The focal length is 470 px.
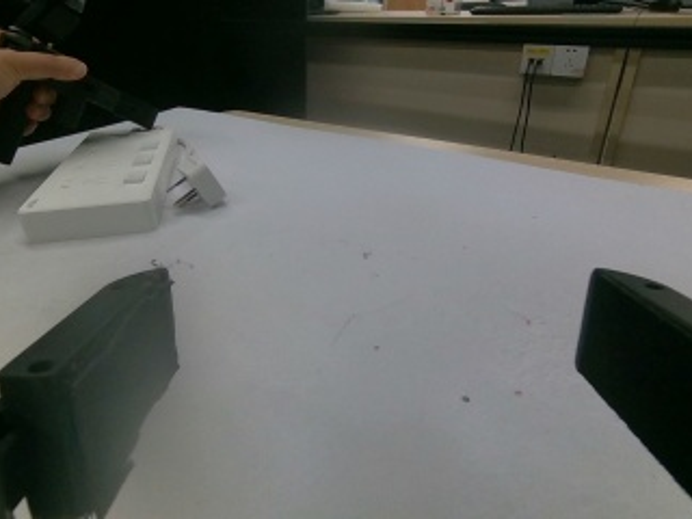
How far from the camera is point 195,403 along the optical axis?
18.7 cm

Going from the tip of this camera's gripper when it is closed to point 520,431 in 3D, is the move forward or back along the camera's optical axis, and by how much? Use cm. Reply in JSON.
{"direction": "forward", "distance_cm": 6.2}

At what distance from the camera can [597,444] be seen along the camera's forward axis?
0.169 metres

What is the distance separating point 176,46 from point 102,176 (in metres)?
0.689

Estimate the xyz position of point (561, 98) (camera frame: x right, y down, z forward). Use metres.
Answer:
(0.611, -0.458, 1.348)

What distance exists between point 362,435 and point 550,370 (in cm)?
8.8

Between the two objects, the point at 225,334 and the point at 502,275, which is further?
the point at 502,275

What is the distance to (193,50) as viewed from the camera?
3.148 ft

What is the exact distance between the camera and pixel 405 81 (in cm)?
157.8

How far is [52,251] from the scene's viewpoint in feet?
0.990

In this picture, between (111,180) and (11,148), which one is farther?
(11,148)

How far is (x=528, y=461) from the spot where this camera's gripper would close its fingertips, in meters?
0.099

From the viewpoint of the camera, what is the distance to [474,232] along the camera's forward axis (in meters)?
0.319

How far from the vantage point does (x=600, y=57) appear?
1259mm

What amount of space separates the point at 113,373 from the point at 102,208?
0.924 ft

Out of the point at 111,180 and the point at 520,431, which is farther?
the point at 111,180

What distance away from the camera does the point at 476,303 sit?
0.246 meters

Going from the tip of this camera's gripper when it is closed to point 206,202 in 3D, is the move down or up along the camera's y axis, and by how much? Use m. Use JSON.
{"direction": "up", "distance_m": 0.049}

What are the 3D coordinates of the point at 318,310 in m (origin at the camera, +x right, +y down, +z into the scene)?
(-0.014, 0.026, 0.242)

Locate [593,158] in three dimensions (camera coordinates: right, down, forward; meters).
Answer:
(0.711, -0.289, 1.366)

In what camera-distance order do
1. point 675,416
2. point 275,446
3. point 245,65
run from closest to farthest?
point 675,416 → point 275,446 → point 245,65

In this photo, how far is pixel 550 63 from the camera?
130.7 cm

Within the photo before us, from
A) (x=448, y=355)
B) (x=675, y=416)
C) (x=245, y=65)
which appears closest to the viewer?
(x=675, y=416)

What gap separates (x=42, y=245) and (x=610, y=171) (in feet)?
1.645

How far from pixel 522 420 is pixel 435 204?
0.209 metres

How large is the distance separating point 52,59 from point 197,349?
12.18 inches

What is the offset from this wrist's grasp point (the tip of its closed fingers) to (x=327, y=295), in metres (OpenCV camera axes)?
(-0.016, 0.013, 0.141)
